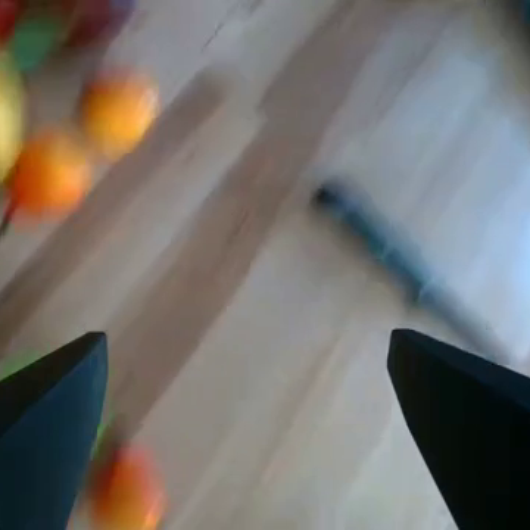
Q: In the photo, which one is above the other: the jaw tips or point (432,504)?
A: The jaw tips.
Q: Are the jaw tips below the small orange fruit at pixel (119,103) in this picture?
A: Yes.
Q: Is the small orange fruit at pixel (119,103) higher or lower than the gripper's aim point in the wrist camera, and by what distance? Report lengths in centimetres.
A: Up 4.9 centimeters.
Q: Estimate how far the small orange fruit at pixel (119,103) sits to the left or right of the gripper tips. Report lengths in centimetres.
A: Left 4.9 centimeters.
